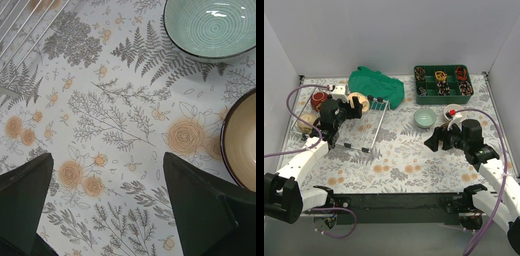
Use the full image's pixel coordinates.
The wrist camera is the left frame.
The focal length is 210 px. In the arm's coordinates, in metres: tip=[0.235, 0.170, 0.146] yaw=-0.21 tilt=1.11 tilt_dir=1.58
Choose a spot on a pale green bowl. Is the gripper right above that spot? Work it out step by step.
Pale green bowl: at (221, 24)
Spot straight below the gripper: (149, 163)
Error right in the image ≈ 0.095 m
Error up in the image ≈ 0.158 m
Image right, in the arm's axes = (cos(yaw), sin(yaw)) = (cos(-0.21), sin(-0.21)) = (0.978, -0.208)
Image up, in the arm's axes = (-sin(yaw), cos(yaw)) = (0.208, 0.978)
Move = error right × image right + error up × image up = 0.095 × (0.978, -0.208) + 0.158 × (0.208, 0.978) = (0.126, 0.135) m
Goal = tip + move = (0.235, 0.170) + (0.126, 0.135) = (0.361, 0.305) m
Length of the move = √(0.126² + 0.135²) = 0.185 m
Lined up (within 0.02 m)? 0.185 ≥ 0.02, so no
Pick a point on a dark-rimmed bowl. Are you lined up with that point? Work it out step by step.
Dark-rimmed bowl: at (253, 138)
Spot straight below the gripper: (149, 163)
Error right in the image ≈ 0.113 m
Error up in the image ≈ 0.024 m
Image right, in the arm's axes = (cos(yaw), sin(yaw)) = (cos(-0.21), sin(-0.21)) = (0.978, -0.208)
Image up, in the arm's axes = (-sin(yaw), cos(yaw)) = (0.208, 0.978)
Move = error right × image right + error up × image up = 0.113 × (0.978, -0.208) + 0.024 × (0.208, 0.978) = (0.116, 0.000) m
Goal = tip + move = (0.235, 0.170) + (0.116, 0.000) = (0.351, 0.170) m
Length of the move = √(0.116² + 0.000²) = 0.116 m
Lined up (within 0.02 m)? 0.116 ≥ 0.02, so no
